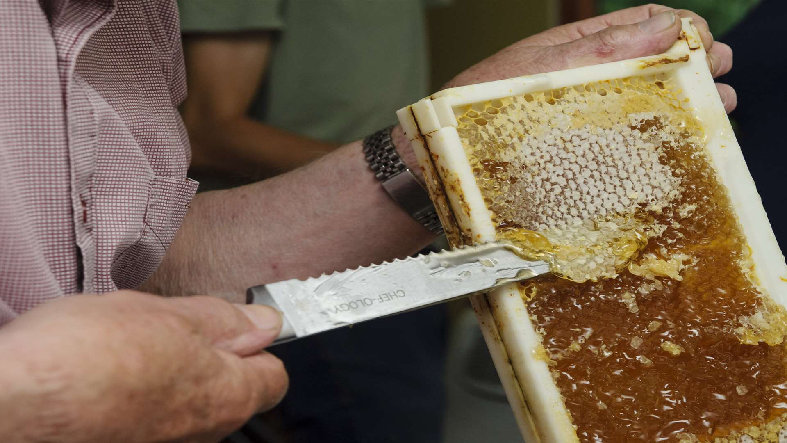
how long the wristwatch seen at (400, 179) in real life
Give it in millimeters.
~75 mm

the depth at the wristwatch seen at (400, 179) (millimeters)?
~476 mm

